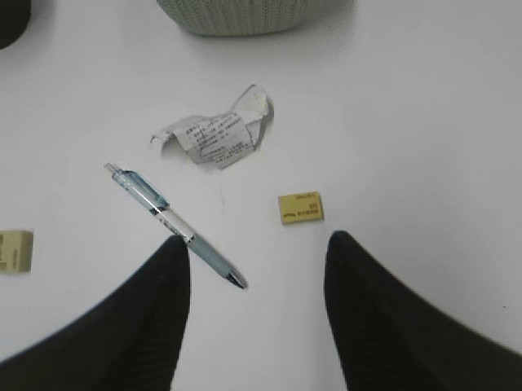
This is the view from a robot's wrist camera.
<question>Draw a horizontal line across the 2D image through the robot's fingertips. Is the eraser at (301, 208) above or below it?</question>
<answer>Above.</answer>
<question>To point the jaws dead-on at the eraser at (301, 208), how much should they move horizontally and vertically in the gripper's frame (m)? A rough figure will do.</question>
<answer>0.04 metres right, 0.07 metres down.</answer>
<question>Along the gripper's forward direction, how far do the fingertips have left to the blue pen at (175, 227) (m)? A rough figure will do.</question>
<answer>0.17 metres.</answer>
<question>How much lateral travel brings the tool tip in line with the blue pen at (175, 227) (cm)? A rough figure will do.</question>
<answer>6 centimetres left.</answer>
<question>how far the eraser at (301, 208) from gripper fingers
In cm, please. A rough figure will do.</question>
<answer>19 centimetres.</answer>
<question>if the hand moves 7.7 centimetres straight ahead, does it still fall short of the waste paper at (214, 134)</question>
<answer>Yes.</answer>
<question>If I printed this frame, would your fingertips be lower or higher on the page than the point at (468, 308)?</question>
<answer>Higher.</answer>
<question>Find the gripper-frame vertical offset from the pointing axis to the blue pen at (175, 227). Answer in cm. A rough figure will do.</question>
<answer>9 centimetres down.</answer>
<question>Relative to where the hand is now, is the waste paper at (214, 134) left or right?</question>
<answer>Left.</answer>
